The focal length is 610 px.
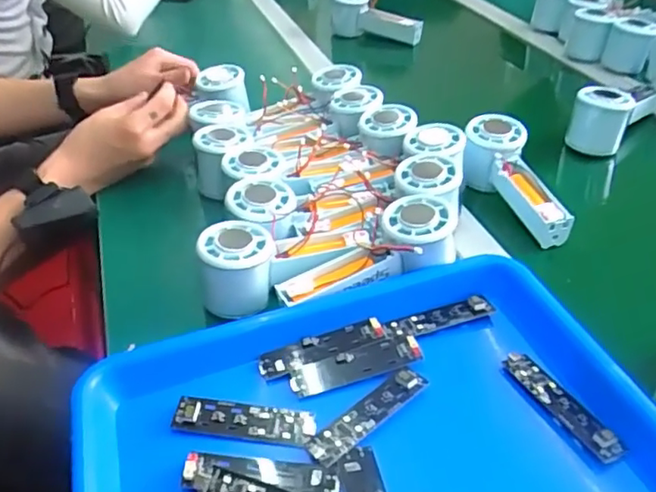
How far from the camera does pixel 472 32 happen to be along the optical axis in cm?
129.6

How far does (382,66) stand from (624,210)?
17.14 inches

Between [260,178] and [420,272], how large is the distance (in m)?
0.168

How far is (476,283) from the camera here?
0.466m

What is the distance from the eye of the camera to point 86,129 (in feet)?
2.047

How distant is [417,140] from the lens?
1.880 feet

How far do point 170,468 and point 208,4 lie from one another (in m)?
1.009

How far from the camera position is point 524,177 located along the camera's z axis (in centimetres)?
56.6

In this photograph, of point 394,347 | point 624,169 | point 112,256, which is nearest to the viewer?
point 394,347

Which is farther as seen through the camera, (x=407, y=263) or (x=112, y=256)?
(x=112, y=256)

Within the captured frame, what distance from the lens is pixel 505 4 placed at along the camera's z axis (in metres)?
1.191

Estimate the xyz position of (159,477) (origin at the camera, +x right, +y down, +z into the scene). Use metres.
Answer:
(-0.102, 0.140, 0.366)

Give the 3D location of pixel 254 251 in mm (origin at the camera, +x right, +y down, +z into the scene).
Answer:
(-56, 4, 459)

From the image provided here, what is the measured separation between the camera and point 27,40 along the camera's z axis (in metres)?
1.099

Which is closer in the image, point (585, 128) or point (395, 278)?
point (395, 278)

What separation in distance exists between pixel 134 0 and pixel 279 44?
0.878ft

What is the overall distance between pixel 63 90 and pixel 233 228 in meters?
0.390

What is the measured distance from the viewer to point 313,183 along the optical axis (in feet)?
1.834

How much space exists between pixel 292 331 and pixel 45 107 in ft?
1.678

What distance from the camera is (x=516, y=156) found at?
22.74 inches

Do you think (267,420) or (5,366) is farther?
(5,366)

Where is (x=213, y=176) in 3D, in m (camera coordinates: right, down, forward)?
(-0.114, -0.069, 0.601)

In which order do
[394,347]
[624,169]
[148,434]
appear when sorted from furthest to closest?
[624,169]
[394,347]
[148,434]
